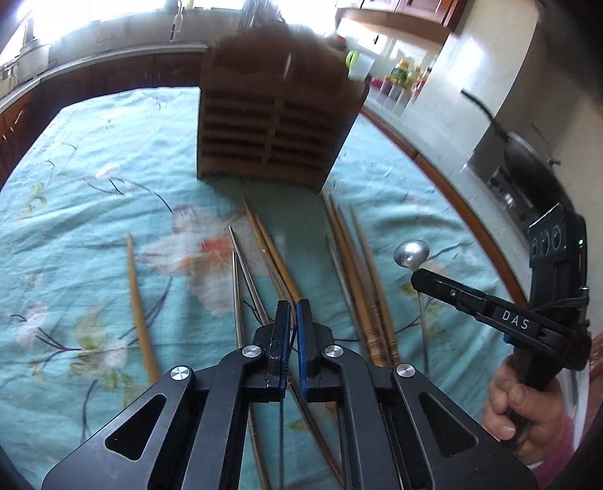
**Question:** Can you tell how far the point at (124, 280) is from the camera?
**Answer:** ~5.3 inches

**Question:** How much farther away does the point at (300, 153) sit than the point at (172, 263)?
**Answer:** ~2.5 inches

**Question:** The point at (286, 343) nearer to the lens than the point at (462, 349)? Answer yes or no.
**Answer:** yes

**Question:** Depth to the point at (114, 369), please.
**Answer:** ~3.8 inches

**Question:** The point at (348, 418): less than 0.9 inches from camera? Answer yes or no.
**Answer:** no

**Question:** The point at (286, 343) to the point at (172, 263), how far?
**Answer:** ~4.5 inches

